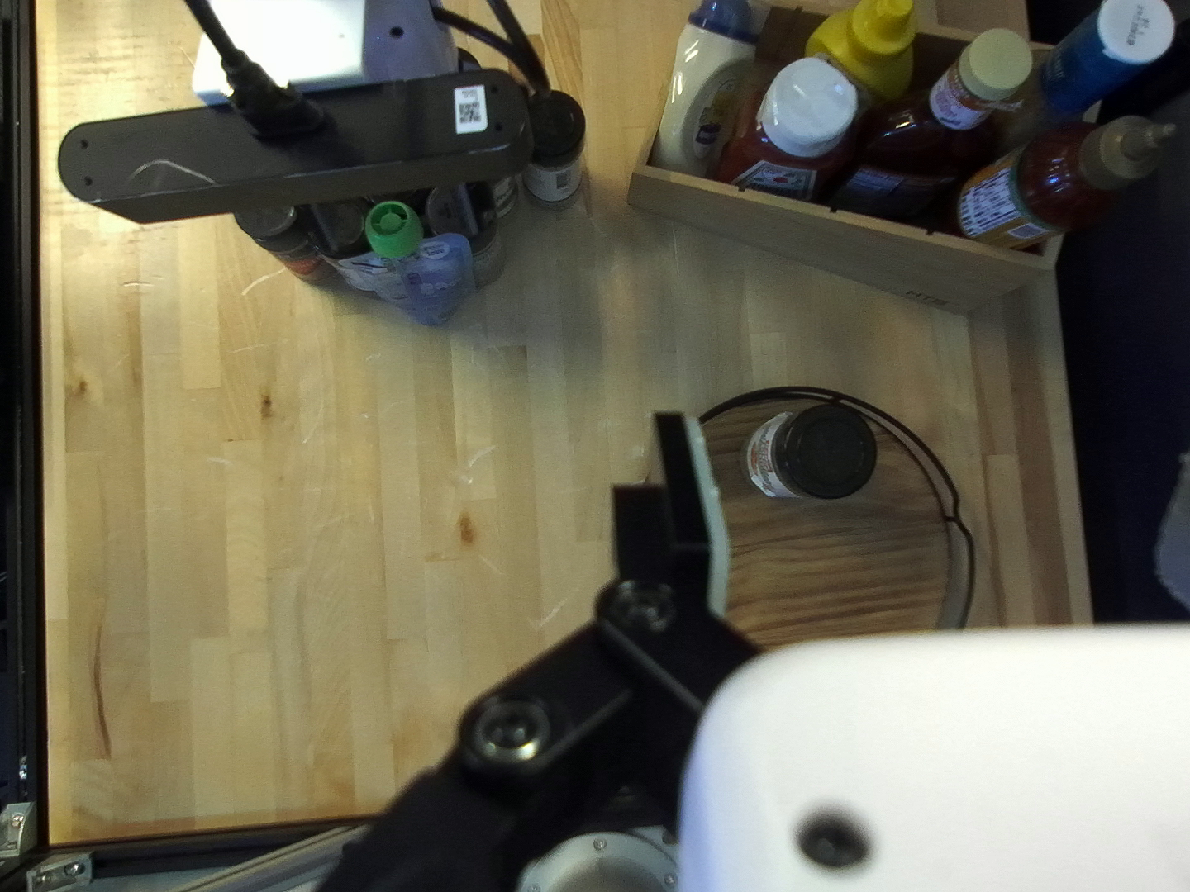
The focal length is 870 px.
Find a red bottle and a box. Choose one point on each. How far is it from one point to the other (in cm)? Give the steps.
Red bottle: at (785, 153), depth ≈ 53.4 cm
Box: at (945, 271), depth ≈ 59.1 cm
Gap in the image plane ≈ 13.6 cm
Depth gap = 59.1 - 53.4 = 5.7 cm
Straight-line distance = √(gap in the image plane² + depth gap²) = √(13.6² + 5.7²) = 14.7 cm
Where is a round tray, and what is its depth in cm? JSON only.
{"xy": [846, 565], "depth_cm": 62.3}
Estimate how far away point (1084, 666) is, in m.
0.077
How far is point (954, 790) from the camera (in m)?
0.067
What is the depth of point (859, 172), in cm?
56.3
